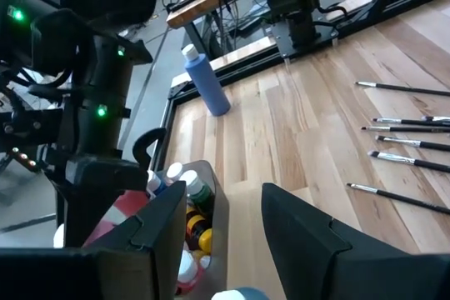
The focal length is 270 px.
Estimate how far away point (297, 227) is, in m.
0.074
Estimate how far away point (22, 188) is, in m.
3.033
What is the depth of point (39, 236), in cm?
221.7
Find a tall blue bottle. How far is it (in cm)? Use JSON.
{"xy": [197, 67], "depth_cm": 55.0}
